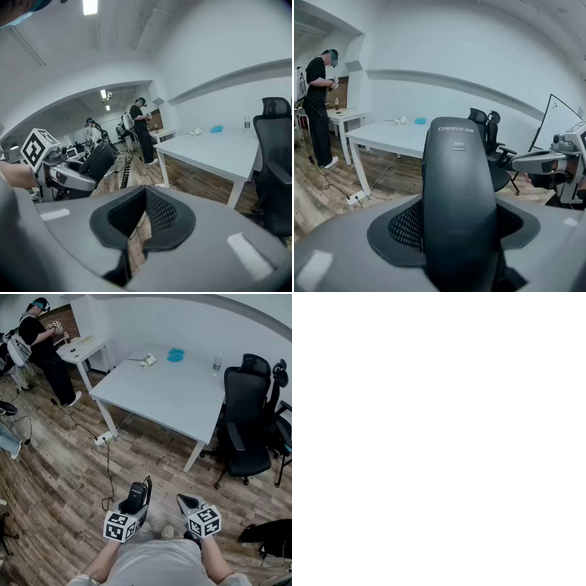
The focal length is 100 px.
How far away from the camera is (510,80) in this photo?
118.1cm

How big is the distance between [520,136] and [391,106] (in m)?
2.54

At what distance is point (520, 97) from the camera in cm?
125.1

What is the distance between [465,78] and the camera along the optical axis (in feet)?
4.16

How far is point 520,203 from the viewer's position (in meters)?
0.06

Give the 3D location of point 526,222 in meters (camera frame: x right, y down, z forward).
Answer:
(0.054, 0.050, 0.039)

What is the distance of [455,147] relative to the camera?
0.10 m

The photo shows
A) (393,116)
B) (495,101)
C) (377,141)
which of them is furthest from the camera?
(393,116)

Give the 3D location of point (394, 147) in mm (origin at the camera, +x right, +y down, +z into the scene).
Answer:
(-312, 10, 661)

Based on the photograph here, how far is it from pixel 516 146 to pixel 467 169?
7.337ft

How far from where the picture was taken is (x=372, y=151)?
5.931 ft

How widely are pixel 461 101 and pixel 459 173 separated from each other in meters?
1.67

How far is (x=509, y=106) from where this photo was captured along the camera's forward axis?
4.823 feet

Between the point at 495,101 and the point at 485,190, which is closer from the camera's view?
the point at 485,190

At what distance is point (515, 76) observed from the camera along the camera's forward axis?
113.6 cm

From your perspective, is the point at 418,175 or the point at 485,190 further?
the point at 418,175

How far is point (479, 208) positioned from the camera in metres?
0.07

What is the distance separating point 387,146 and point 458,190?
696 millimetres

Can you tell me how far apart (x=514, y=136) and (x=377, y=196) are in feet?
8.01

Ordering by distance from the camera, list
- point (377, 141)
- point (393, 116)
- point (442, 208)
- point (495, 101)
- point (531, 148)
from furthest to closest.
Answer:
1. point (393, 116)
2. point (495, 101)
3. point (531, 148)
4. point (377, 141)
5. point (442, 208)

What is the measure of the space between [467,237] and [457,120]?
4.67 inches

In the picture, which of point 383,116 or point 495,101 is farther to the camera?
point 383,116

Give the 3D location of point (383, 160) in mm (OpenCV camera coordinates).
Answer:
(-995, 250, 1642)
